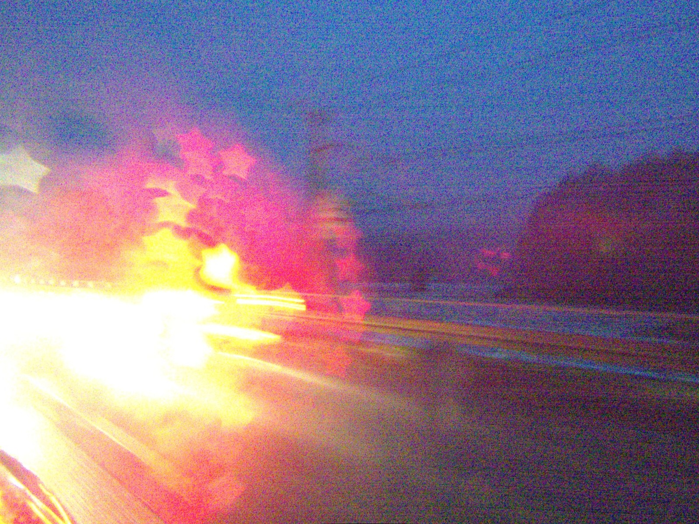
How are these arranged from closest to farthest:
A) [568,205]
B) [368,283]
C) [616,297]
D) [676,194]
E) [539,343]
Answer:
[368,283]
[539,343]
[676,194]
[616,297]
[568,205]

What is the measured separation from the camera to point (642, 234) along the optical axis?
42071 mm

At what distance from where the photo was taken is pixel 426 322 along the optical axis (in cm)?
677

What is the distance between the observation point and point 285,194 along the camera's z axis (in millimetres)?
8942

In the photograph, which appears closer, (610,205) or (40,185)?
(40,185)

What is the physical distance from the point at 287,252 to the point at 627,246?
43.6 meters

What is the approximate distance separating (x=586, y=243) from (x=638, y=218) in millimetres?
10453

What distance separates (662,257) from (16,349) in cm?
4429

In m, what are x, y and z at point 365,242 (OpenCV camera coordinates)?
(0.33, -0.38, 8.85)

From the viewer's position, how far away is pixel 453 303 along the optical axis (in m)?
7.89

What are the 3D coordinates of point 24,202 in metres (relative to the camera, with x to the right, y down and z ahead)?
(-2.30, -0.41, 3.22)

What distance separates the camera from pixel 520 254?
7279cm

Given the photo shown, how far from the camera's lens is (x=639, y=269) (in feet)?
143

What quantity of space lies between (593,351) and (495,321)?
431 inches

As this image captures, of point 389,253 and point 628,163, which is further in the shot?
point 628,163

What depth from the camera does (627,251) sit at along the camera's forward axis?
42.2 m

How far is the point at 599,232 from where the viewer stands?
51877 mm

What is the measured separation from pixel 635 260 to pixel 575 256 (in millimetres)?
7320

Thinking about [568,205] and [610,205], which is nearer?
[610,205]

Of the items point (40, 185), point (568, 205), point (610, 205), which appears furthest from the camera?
point (568, 205)

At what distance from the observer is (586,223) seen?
53.2m

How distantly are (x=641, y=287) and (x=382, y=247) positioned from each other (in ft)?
139

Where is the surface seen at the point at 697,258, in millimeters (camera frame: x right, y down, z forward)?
(24435, -211, 29444)
